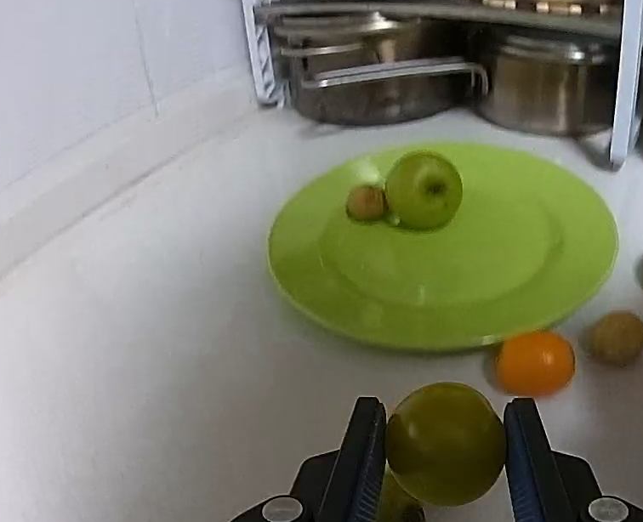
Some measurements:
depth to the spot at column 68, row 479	9 inches
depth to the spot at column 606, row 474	7 inches
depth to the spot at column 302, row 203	15 inches
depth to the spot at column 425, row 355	10 inches
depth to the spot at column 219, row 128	22 inches
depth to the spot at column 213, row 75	22 inches
